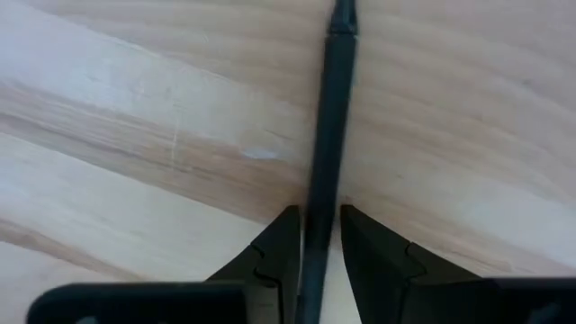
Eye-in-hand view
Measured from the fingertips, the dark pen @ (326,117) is 37 mm away.
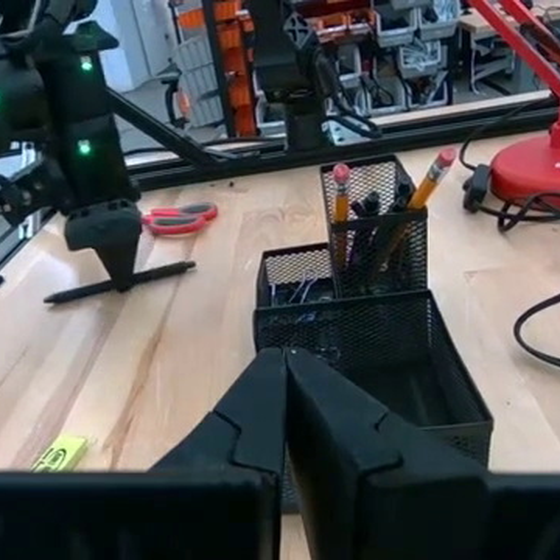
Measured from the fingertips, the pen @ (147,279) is 378 mm away.
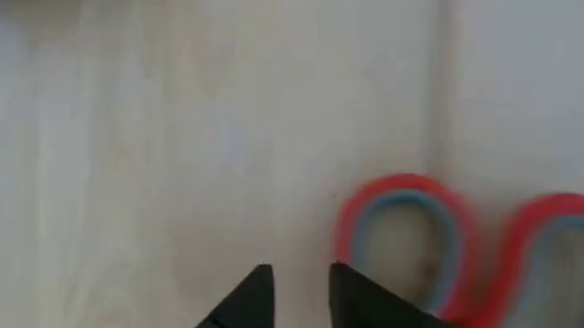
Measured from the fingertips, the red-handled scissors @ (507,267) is 66 mm away.
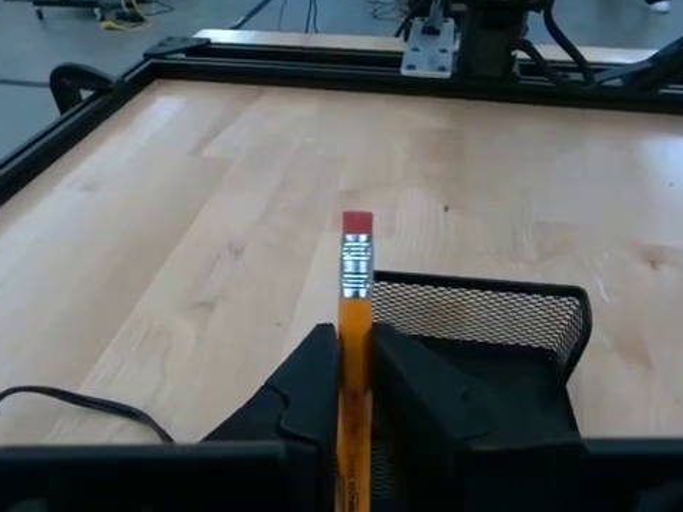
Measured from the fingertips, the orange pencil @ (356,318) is 8 mm away.
